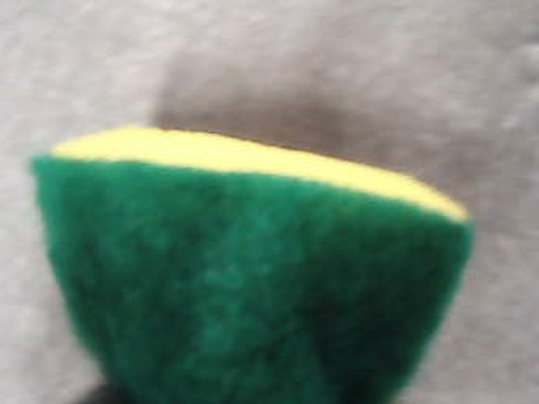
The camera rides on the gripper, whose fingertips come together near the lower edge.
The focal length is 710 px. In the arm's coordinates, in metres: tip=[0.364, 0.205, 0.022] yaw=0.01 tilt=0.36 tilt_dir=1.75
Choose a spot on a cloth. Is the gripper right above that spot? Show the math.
Cloth: at (253, 304)
Going straight down, the gripper lands at: (233, 390)
Error right in the image ≈ 0.004 m
Error up in the image ≈ 0.018 m
Image right, in the arm's axes = (cos(yaw), sin(yaw)) = (cos(0.01), sin(0.01)) = (1.000, 0.010)
Image up, in the arm's axes = (-sin(yaw), cos(yaw)) = (-0.010, 1.000)
Move = error right × image right + error up × image up = 0.004 × (1.000, 0.010) + 0.018 × (-0.010, 1.000) = (0.004, 0.018) m
Goal = tip + move = (0.364, 0.205) + (0.004, 0.018) = (0.368, 0.223) m
Distance to move = √(0.004² + 0.018²) = 0.018 m
Lined up (within 0.02 m)? 0.018 < 0.02, so yes
